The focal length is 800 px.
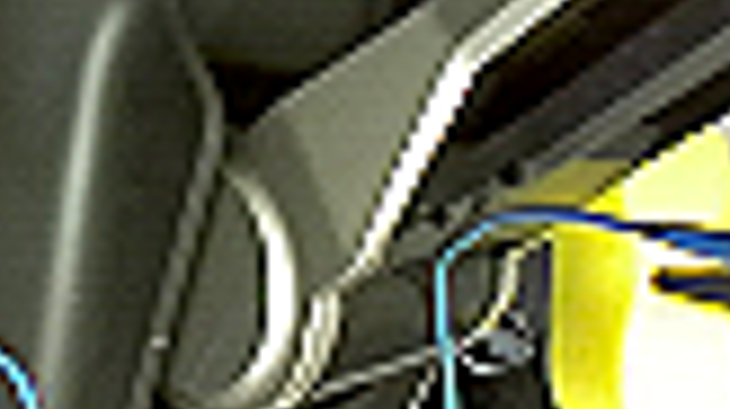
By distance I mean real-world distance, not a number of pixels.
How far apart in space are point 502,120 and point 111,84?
0.15m

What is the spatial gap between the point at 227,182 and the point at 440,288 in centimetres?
10.7

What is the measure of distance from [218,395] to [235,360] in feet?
0.06

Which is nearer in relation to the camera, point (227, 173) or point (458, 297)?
point (227, 173)

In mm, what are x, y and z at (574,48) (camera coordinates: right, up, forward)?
(70, 53, 278)

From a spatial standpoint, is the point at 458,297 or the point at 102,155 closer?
the point at 102,155

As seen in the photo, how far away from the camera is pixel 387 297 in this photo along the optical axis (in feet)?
1.13

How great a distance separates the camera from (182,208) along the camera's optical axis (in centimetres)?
30.7

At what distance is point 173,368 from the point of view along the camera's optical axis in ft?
1.11

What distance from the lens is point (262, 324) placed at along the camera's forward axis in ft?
1.01

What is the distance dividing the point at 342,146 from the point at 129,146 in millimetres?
85

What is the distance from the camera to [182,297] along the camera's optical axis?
0.33 metres

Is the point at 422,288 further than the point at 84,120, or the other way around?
the point at 422,288

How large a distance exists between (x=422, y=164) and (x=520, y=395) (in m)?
1.12

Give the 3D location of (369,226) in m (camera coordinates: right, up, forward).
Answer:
(0.001, -0.008, 0.289)

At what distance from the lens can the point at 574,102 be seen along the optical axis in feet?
0.91

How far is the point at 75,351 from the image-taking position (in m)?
0.33

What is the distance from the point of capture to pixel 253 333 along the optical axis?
311 mm

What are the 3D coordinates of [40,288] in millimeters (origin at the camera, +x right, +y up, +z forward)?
(-131, -35, 312)

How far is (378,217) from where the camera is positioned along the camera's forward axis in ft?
0.95

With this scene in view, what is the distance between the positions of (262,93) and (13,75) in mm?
174
